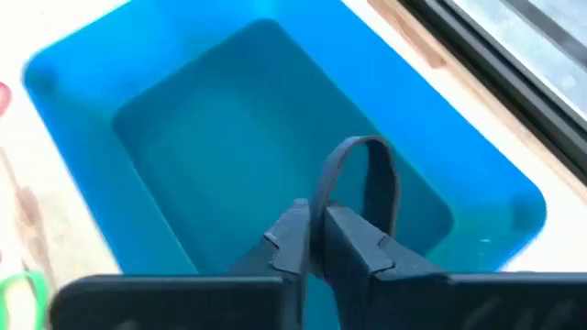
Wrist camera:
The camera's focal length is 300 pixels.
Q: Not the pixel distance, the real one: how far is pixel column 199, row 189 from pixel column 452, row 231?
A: 17.8 centimeters
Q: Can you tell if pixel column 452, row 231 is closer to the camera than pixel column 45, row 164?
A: yes
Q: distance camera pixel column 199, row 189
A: 21.9 centimeters
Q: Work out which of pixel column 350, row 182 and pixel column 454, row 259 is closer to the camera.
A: pixel column 454, row 259
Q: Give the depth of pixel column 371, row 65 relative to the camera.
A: 19.4 centimeters
